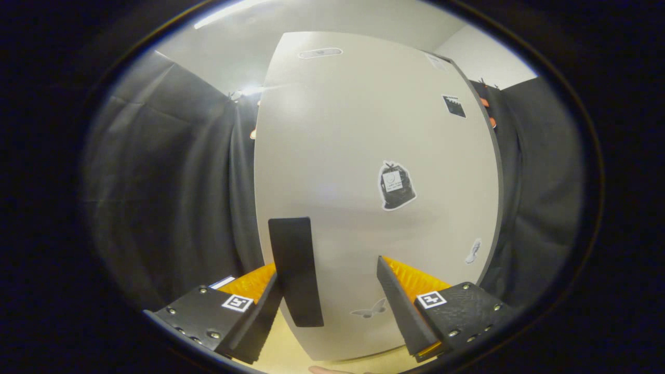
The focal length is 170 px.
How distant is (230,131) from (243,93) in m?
0.346

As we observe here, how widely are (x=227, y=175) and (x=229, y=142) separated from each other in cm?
22.2

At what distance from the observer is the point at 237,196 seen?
2.473 feet

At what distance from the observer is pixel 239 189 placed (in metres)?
0.756

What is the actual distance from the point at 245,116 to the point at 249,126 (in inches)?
4.03

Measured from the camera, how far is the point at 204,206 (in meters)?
0.604

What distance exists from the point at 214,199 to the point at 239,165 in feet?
0.767

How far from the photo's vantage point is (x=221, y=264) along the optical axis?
0.617m

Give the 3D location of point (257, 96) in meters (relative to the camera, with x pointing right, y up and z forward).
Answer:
(-0.486, 0.684, 0.795)

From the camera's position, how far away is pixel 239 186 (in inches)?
29.82

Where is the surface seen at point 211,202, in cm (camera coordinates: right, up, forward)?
(-59.4, -4.7, 65.0)

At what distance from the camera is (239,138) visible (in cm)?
77.3

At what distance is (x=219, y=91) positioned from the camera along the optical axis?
0.610 metres

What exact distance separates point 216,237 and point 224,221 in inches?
4.16

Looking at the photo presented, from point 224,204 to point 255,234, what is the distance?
23.4 centimetres

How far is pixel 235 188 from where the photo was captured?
2.479 ft

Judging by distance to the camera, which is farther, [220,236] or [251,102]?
[251,102]

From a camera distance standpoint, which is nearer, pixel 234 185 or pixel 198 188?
pixel 198 188

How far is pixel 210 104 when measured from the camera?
579mm

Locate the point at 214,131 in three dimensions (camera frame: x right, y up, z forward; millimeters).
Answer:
(-633, 369, 659)

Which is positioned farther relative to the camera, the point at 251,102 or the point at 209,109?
the point at 251,102
